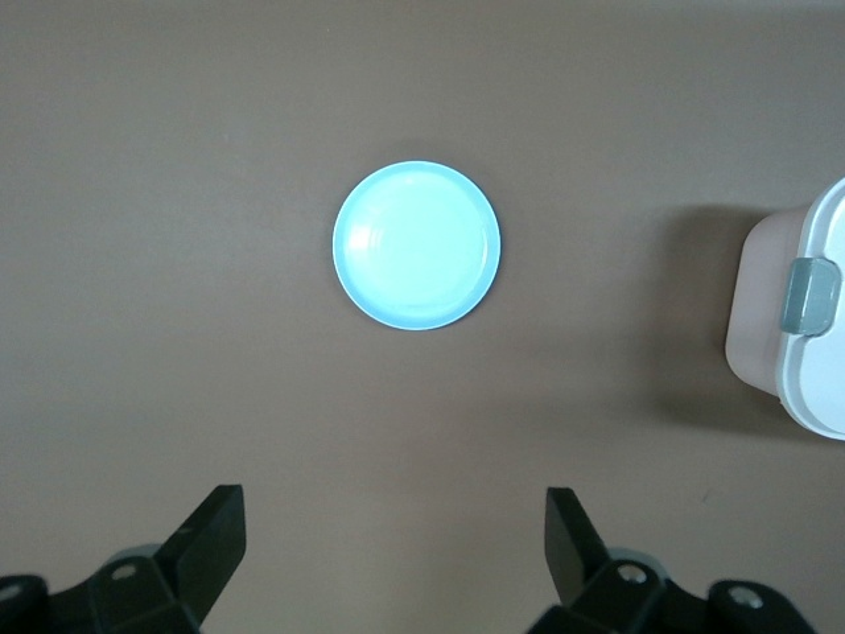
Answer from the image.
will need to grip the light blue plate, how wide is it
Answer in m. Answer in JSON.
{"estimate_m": 0.185}
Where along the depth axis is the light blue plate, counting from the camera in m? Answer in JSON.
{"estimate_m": 0.579}
